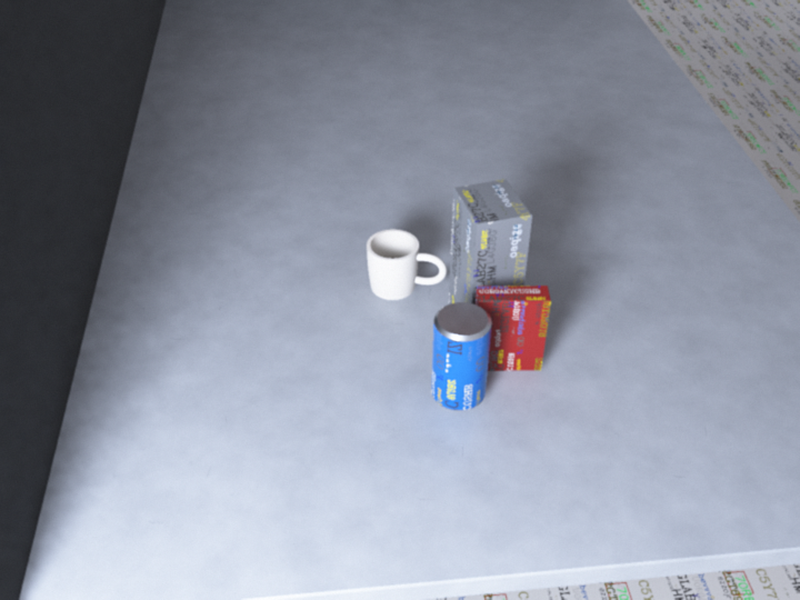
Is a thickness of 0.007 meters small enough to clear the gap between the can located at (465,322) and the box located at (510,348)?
Yes.
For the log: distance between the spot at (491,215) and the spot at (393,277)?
0.202 meters.
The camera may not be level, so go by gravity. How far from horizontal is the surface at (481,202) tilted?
0°.
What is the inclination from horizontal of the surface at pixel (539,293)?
0°.
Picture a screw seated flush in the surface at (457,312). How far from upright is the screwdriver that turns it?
0°.
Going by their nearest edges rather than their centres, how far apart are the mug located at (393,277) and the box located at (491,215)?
0.023 meters.
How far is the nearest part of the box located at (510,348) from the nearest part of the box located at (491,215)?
0.019 meters.
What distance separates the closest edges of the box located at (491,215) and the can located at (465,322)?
0.054 meters.
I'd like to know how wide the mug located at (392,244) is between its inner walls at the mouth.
0.062 meters.
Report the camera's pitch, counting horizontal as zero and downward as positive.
40°.
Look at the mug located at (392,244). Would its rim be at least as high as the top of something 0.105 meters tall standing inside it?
No.
